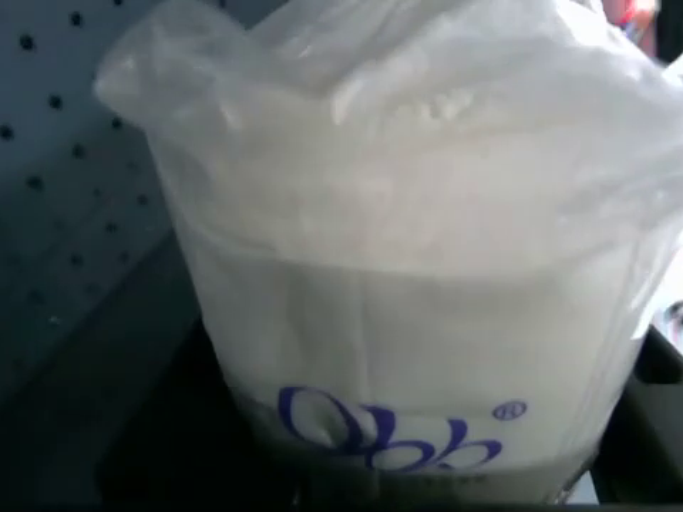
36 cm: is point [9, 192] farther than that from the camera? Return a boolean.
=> false
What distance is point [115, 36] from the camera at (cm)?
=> 24.0 cm
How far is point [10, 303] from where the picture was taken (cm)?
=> 22.8 cm
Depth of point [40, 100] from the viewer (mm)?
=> 217 mm
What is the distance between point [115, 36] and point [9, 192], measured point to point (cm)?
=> 9.1 cm
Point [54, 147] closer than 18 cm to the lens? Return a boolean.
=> false
